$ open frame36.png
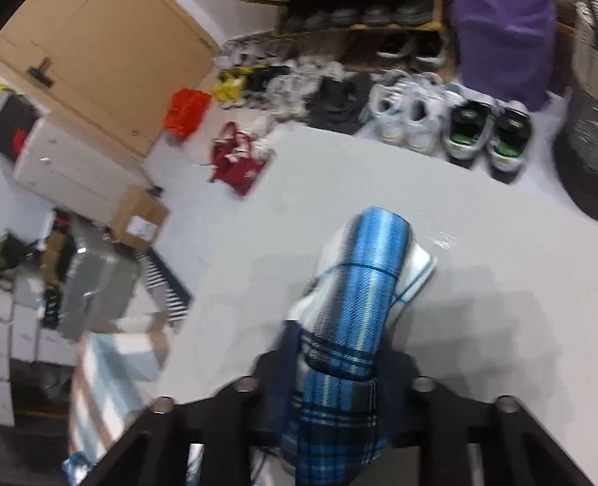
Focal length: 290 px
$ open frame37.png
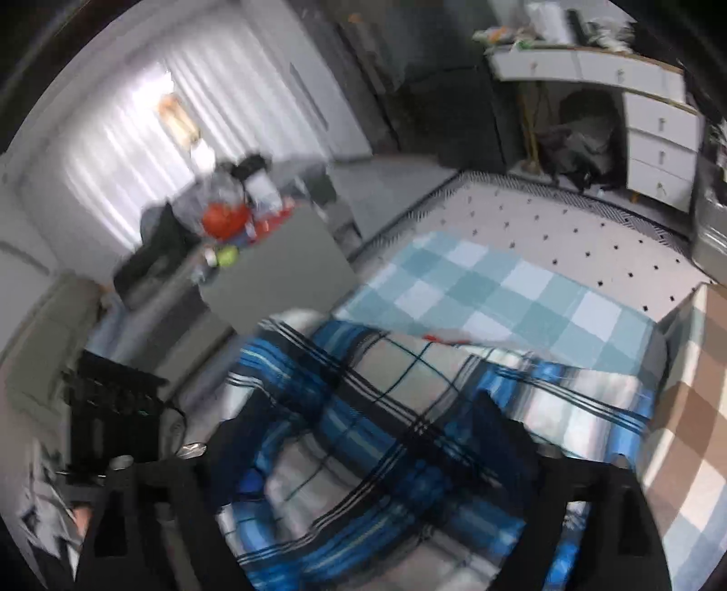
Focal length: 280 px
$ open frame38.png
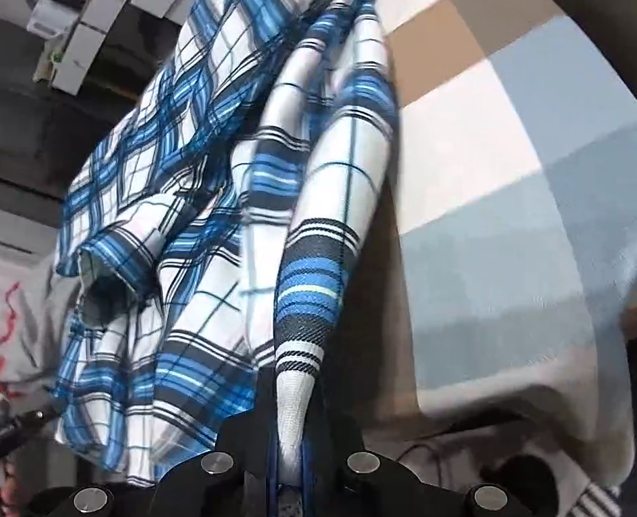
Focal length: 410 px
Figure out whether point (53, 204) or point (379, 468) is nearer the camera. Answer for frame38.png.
Point (379, 468)
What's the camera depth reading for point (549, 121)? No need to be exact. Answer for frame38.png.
5 in
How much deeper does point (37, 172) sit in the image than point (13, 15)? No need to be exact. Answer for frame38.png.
25 in
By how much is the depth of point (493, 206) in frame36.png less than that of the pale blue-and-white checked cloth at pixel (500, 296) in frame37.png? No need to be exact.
12 in
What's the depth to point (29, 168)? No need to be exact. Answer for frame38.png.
80 in
